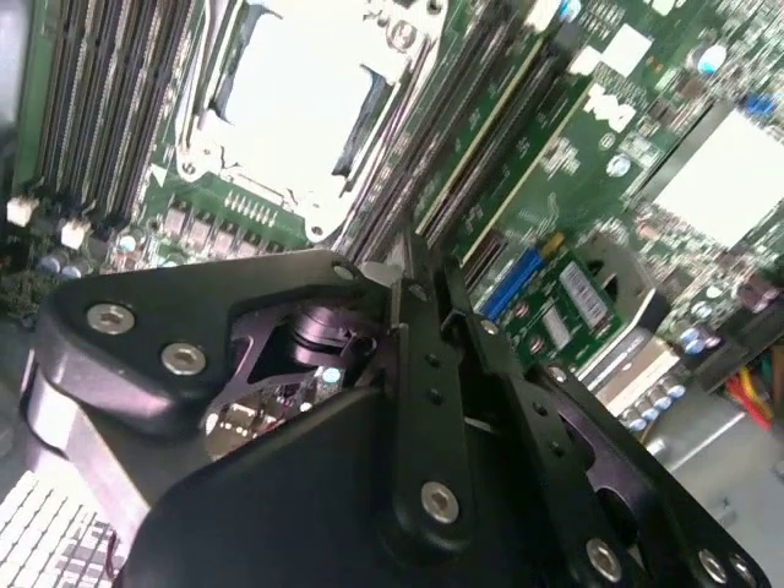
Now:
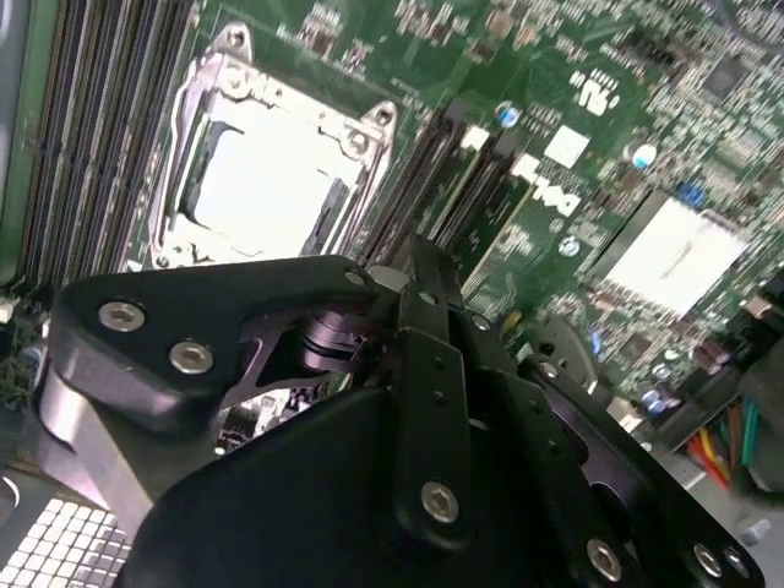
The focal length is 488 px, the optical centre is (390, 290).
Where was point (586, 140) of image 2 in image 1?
[648, 42]
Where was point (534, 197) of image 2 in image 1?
[585, 109]
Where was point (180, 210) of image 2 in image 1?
[210, 107]
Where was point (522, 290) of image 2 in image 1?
[564, 214]
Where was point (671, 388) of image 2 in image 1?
[711, 329]
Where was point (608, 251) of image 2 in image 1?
[659, 172]
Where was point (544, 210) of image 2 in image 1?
[595, 123]
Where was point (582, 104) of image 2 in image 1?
[647, 2]
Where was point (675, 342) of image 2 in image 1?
[719, 278]
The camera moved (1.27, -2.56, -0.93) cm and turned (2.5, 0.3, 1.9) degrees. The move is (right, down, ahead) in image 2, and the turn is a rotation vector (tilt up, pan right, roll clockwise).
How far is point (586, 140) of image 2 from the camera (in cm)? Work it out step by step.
Match in image 1: (648, 42)
Lens distortion: small
With the camera's turn undone = (648, 42) rotated by (-2.5, -0.3, -1.9) degrees = (632, 61)
Disparity in y = 61 - 140 = -79 px
Pixels from centre = 61 - 290 = -229 px
Depth = (focal length · move down - pixels from centre · move ahead) / disparity = (488 · (-2.56) - (-229) · (-0.93)) / (-79) = (-1249.28 - 212.97) / (-79) = -1462.25 / (-79) = 18.5 cm
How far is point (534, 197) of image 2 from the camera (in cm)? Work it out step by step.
Match in image 1: (585, 109)
Lens distortion: small
With the camera's turn undone = (585, 109) rotated by (-2.5, -0.3, -1.9) degrees = (573, 127)
Disparity in y = 127 - 197 = -70 px
Pixels from centre = 127 - 290 = -163 px
Depth = (focal length · move down - pixels from centre · move ahead) / disparity = (488 · (-2.56) - (-163) · (-0.93)) / (-70) = (-1249.28 - 151.59) / (-70) = -1400.87 / (-70) = 20.0 cm
